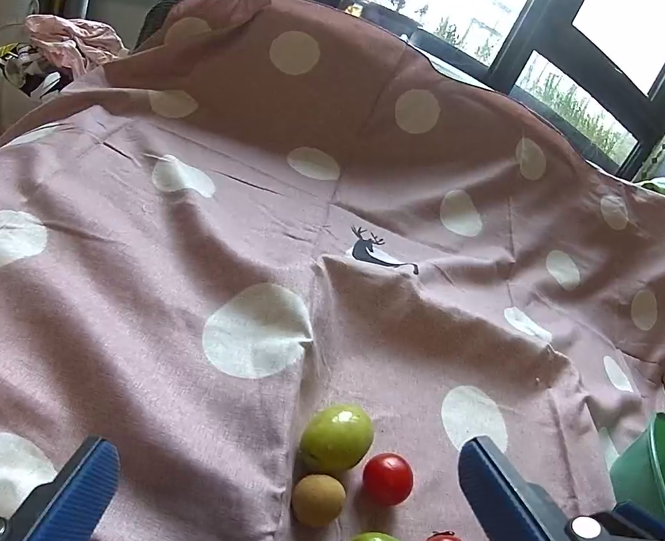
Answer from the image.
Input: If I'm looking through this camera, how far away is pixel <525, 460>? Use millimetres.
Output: About 275 millimetres.
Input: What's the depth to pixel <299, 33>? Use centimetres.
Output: About 51.4 centimetres.
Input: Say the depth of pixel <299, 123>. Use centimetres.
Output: About 52.3 centimetres.
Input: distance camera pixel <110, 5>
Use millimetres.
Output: About 804 millimetres.
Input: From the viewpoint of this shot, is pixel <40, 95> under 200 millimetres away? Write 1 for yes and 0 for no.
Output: 0
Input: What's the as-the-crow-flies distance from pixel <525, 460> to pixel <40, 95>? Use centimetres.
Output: About 67.8 centimetres.
